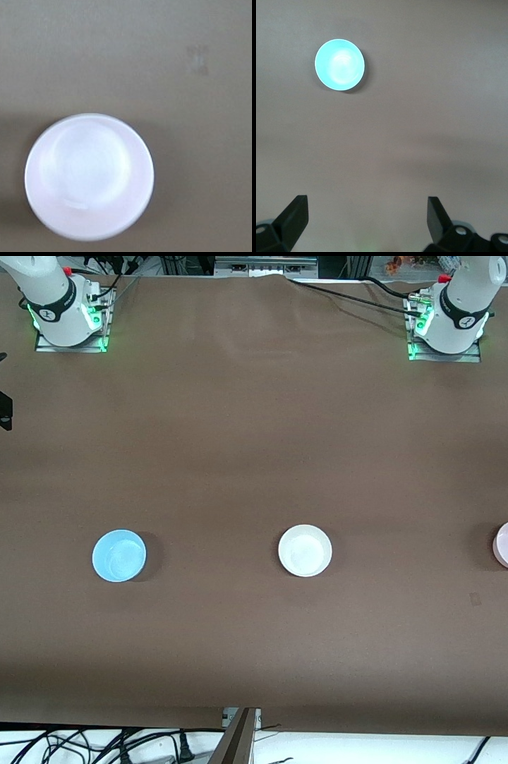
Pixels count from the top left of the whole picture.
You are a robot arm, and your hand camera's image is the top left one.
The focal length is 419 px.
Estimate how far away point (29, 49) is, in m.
0.398
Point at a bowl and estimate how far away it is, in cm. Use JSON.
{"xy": [90, 176], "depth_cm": 42.7}
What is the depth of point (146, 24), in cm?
40.0
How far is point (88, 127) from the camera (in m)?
0.414
